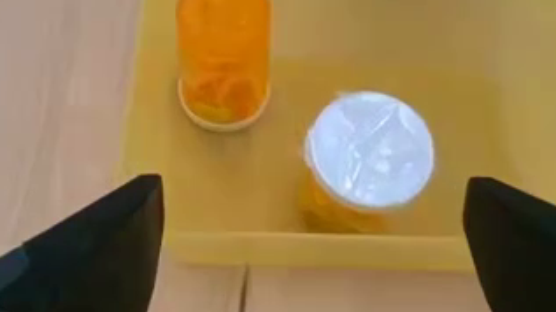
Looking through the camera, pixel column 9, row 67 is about 28.1 cm away.
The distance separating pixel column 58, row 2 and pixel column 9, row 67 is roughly 4.6 cm.
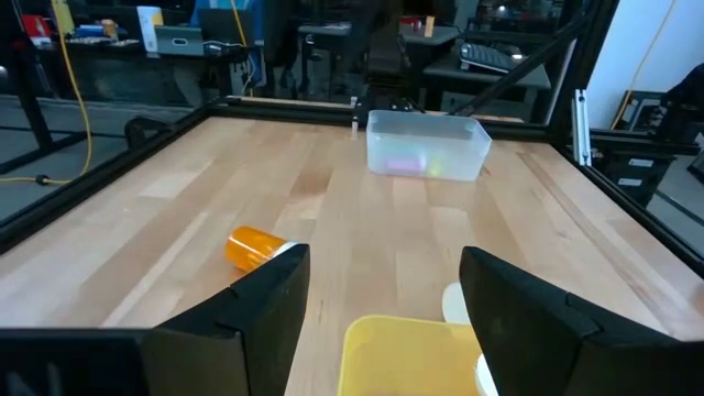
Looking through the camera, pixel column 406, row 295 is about 33.4 cm away.
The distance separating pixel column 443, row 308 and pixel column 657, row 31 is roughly 314.6 cm.
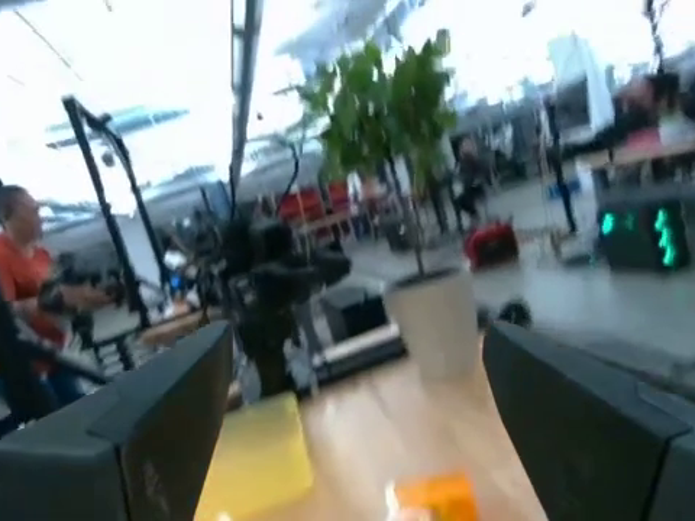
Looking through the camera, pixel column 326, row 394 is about 73.6 cm away.
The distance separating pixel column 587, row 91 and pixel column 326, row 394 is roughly 427.1 cm.
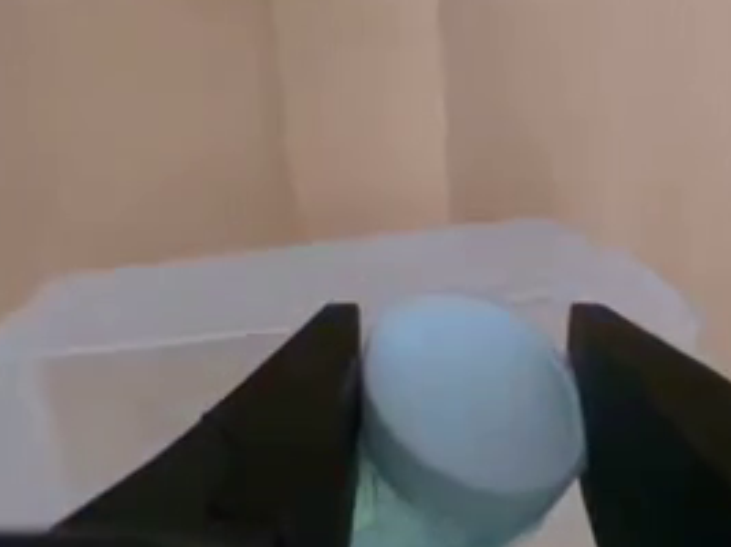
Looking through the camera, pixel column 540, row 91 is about 26.2 cm away.
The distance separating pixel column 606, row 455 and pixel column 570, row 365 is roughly 1.3 cm.
